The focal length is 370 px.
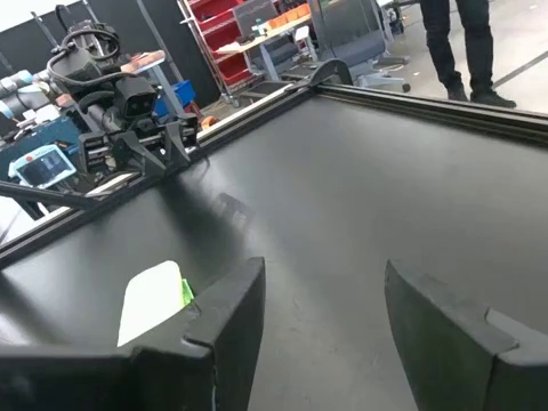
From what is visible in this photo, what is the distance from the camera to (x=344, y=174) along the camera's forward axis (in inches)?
18.73

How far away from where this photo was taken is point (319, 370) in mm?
258

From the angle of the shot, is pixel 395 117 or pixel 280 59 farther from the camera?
pixel 280 59

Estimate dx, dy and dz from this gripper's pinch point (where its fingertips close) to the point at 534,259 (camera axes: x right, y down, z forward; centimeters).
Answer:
(17.4, 2.0, 14.9)

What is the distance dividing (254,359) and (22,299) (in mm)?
594

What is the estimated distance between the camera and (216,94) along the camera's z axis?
4.293m

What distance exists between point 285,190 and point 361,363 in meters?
0.289

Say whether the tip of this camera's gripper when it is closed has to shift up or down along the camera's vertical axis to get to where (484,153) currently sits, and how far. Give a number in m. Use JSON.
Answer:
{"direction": "up", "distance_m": 0.076}

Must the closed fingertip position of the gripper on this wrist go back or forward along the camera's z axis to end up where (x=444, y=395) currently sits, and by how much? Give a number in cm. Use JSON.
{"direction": "back", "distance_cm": 3.7}

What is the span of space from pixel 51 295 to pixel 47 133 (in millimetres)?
2726

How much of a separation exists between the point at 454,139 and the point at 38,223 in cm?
75.6

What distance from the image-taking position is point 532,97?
234.0 centimetres

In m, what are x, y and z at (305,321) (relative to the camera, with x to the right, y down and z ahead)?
(0.026, 0.095, 0.301)

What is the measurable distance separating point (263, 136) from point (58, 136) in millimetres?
2656

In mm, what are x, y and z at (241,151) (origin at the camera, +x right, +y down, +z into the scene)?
(-60, -102, 703)

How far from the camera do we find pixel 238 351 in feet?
0.234

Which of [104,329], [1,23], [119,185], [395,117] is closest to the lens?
[104,329]

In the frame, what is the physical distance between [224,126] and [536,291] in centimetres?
68.0

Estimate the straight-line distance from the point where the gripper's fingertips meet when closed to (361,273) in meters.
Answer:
0.222

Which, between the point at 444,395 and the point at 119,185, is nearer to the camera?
the point at 444,395

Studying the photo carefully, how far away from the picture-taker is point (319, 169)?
0.513m

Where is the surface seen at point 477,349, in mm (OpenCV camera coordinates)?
(35, 24, 60)

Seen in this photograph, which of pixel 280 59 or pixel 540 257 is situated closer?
pixel 540 257

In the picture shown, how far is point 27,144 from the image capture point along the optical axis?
2.792 metres

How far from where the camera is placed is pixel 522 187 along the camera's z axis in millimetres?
324

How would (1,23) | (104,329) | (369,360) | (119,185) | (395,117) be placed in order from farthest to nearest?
1. (1,23)
2. (119,185)
3. (395,117)
4. (104,329)
5. (369,360)

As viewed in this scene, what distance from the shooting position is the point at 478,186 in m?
0.348
